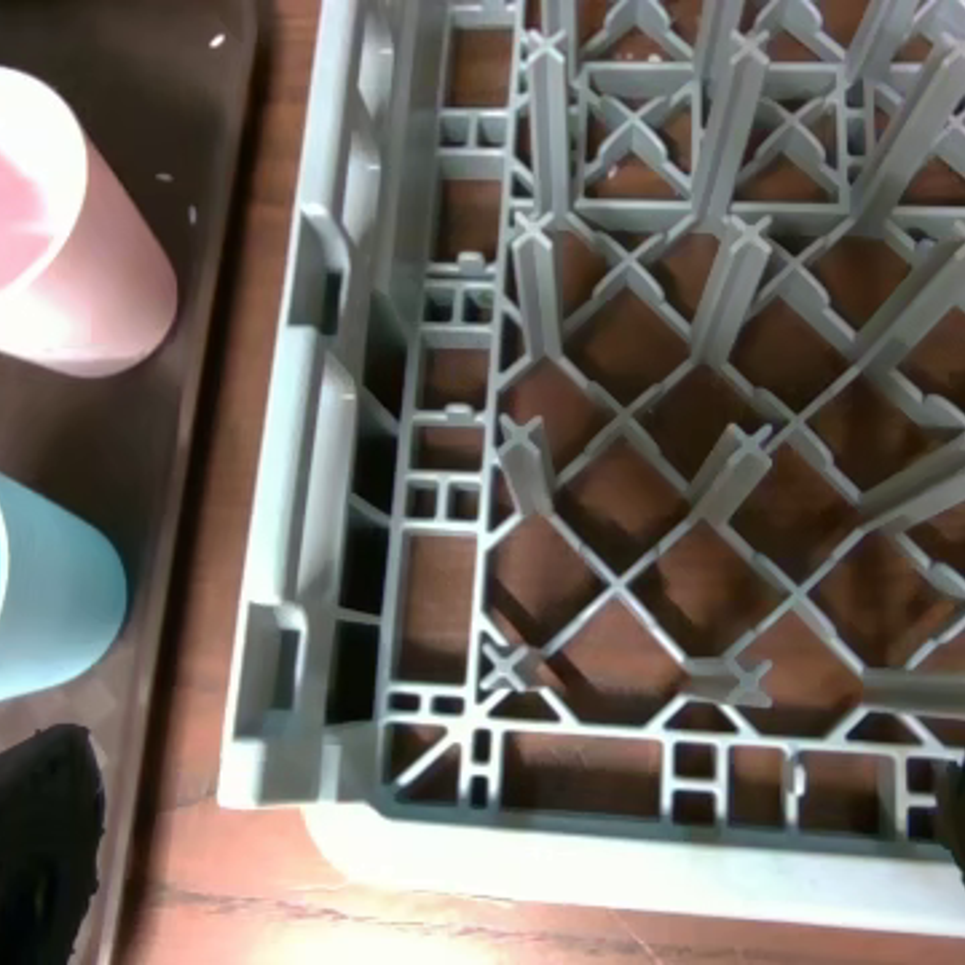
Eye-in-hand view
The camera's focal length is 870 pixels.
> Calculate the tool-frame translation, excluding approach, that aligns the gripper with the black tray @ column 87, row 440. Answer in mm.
The in-plane displacement from the gripper axis to the black tray @ column 87, row 440 amounts to 153 mm left and 45 mm down.
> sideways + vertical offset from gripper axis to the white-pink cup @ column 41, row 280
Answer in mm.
The gripper should go 128 mm left and 23 mm up.
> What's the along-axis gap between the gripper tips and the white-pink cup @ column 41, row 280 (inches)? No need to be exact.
Looks like 6 in.
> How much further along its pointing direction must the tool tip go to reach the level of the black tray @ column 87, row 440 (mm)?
The black tray @ column 87, row 440 is 214 mm ahead.
